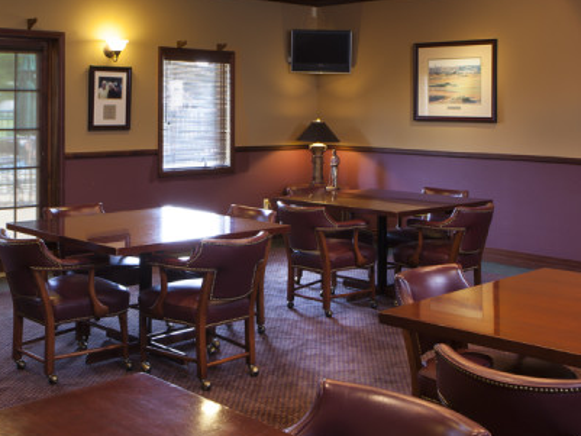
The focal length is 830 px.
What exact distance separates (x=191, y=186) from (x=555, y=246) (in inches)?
141

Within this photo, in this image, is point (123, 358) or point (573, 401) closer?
point (573, 401)

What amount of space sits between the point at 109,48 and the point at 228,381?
411 centimetres

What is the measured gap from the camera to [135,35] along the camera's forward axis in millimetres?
7846

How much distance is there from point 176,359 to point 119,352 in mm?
506

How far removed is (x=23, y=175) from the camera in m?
7.32

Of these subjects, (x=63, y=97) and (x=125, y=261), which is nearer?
(x=125, y=261)

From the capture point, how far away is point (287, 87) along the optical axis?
9368mm

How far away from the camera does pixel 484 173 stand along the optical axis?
327 inches

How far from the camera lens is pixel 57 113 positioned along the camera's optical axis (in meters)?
7.32

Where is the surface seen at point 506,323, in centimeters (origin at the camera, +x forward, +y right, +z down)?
(264, 68, 33)

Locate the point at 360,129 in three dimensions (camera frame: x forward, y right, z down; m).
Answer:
(9.34, 0.78, -0.99)

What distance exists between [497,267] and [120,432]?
6776 millimetres

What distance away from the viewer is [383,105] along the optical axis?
907 cm

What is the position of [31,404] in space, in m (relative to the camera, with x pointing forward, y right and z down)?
(1.85, -0.58, 0.42)

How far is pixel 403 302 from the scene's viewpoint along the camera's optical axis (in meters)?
3.01

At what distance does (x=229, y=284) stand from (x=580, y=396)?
104 inches

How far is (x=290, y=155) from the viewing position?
9453mm

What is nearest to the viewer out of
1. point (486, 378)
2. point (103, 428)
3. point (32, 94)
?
point (103, 428)

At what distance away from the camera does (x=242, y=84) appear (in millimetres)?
8896

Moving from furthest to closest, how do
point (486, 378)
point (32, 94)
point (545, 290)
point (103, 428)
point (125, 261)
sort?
point (32, 94) → point (125, 261) → point (545, 290) → point (486, 378) → point (103, 428)

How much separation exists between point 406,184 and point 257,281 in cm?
446

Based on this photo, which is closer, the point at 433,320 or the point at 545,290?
the point at 433,320
